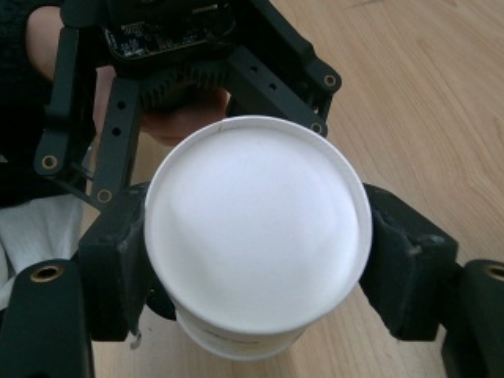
gripper aperture needed for the white paper cup near (259, 219)? Use a full sentence.
A grasp on the white paper cup near (259, 219) requires a jaw opening of about 5.3 cm.
